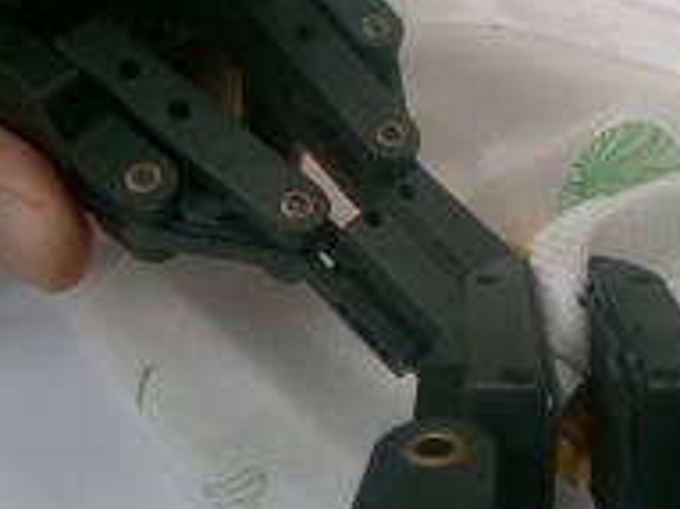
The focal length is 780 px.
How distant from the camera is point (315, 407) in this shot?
18.8 cm

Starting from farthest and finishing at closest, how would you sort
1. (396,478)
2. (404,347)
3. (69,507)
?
1. (69,507)
2. (404,347)
3. (396,478)

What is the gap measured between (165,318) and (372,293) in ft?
0.413

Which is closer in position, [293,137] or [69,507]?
[293,137]

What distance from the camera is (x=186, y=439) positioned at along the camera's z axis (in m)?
0.196

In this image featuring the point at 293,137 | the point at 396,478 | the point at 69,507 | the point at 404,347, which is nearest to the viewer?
the point at 396,478

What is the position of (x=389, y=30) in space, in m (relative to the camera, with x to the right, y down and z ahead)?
(0.009, -0.040, 0.141)

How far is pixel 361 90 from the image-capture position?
0.135 metres

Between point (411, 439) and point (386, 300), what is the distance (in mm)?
39

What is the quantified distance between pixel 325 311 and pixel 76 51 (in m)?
0.097

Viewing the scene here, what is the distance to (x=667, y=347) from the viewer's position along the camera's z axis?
0.076 m

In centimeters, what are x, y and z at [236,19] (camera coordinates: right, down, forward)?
(-1.7, -4.1, 14.3)

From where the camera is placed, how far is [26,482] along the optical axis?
206 millimetres

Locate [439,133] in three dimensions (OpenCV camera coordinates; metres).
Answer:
(0.029, -0.034, 0.218)

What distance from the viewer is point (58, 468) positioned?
0.205 m

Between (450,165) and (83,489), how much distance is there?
0.121 meters

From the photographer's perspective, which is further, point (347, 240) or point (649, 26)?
point (649, 26)

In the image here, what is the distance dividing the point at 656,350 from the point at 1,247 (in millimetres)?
105

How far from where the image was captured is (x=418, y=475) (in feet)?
0.211

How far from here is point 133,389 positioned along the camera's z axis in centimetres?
21.2

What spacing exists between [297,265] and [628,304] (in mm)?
58

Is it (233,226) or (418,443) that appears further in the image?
(233,226)

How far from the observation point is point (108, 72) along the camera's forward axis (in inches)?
4.99
